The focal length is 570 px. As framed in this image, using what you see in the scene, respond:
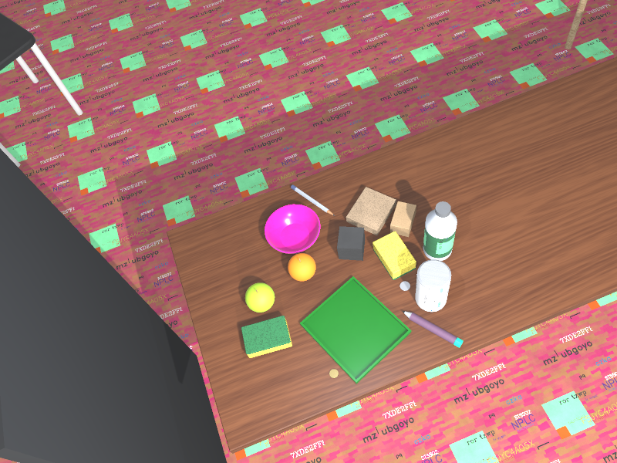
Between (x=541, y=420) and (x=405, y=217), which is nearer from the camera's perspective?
(x=405, y=217)

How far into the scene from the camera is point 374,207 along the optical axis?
1.332 metres

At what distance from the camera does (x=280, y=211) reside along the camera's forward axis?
1348 mm

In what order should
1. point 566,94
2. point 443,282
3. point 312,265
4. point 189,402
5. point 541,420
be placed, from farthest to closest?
1. point 541,420
2. point 189,402
3. point 566,94
4. point 312,265
5. point 443,282

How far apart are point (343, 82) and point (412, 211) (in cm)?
150.3

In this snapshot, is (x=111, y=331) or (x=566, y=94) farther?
(x=566, y=94)

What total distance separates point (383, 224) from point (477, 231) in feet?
0.693

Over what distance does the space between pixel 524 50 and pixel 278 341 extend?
2.054 metres

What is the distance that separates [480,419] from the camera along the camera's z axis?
72.87 inches

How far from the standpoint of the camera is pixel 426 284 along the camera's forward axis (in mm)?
1115

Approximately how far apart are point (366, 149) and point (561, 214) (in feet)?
4.081

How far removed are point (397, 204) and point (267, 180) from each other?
1.192 meters

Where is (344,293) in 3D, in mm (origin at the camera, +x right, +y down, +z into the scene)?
(79, 136, 1257)

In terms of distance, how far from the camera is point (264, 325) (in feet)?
3.987

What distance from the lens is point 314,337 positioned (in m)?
1.207

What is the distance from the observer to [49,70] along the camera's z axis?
2522mm

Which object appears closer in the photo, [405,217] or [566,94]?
[405,217]

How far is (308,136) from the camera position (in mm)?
2523

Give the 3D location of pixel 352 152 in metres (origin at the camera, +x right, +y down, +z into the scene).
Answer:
(0.186, -0.338, 2.451)

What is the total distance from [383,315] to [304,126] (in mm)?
1496

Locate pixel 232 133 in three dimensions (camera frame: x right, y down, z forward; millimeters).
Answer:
(-343, -444, 2591)

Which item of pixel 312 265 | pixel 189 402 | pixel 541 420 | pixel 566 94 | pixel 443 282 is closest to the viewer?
pixel 443 282

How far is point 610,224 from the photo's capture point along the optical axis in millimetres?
1262
